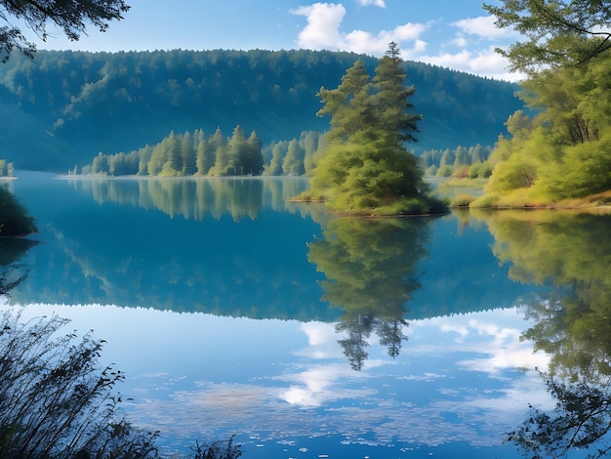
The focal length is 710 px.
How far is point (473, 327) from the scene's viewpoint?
46.7 feet

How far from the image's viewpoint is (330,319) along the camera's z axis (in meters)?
14.8

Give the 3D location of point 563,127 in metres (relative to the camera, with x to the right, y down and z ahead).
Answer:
(17.12, -6.77, 46.88)

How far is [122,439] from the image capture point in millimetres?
7227

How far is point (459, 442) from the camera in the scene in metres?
7.93

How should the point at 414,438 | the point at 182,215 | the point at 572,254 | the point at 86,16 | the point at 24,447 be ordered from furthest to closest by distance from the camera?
the point at 182,215 > the point at 572,254 > the point at 86,16 > the point at 414,438 > the point at 24,447

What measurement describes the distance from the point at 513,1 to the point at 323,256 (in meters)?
18.6

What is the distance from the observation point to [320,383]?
10.2 meters

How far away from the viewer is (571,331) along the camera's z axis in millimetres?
12914

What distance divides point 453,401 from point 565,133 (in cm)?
4137

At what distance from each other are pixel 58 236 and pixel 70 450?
92.5ft

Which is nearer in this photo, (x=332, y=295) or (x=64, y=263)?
(x=332, y=295)

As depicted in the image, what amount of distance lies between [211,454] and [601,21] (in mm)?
20686

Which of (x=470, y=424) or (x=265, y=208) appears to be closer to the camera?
(x=470, y=424)

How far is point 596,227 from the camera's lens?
32.1m

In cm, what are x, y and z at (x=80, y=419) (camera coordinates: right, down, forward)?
(-260, 219, 816)

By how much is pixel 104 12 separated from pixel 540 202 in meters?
41.5

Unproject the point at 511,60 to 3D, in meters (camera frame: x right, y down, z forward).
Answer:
(12.08, -9.91, 41.34)

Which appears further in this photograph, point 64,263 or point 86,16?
point 64,263

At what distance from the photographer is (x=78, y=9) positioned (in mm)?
10703

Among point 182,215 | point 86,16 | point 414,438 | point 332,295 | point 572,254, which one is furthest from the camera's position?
point 182,215

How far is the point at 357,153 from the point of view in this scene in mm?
43000

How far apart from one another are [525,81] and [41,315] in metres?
40.2
